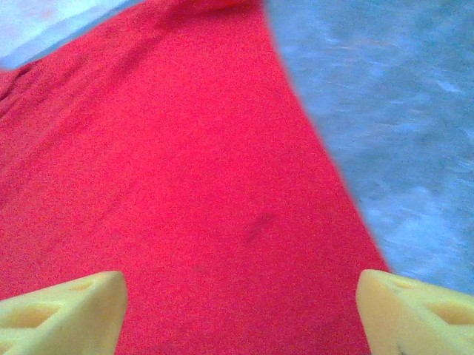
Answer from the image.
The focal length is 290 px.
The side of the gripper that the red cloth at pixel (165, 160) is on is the left.
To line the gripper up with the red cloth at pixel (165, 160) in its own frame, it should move 6.9 cm to the left and 3.3 cm down.
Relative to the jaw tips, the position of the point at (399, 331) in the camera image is lower.
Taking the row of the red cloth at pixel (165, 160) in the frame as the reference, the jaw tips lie below it.
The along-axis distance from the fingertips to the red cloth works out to 17.7 cm.
